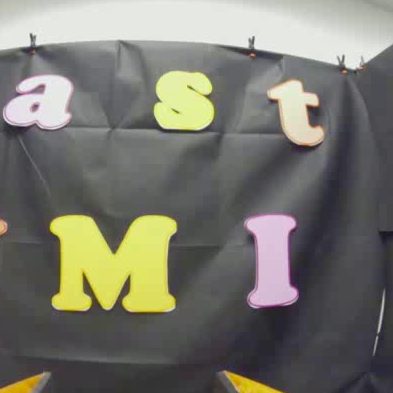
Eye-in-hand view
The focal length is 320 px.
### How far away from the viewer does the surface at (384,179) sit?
Looks like 96.2 centimeters.

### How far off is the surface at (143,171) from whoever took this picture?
Around 93.3 centimeters.

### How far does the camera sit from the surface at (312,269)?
It's roughly 91.0 centimeters from the lens.

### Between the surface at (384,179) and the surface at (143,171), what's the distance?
Just about 80.0 centimeters.

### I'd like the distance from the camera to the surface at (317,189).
96.5 centimeters or so.

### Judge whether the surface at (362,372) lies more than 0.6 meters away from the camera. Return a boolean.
true

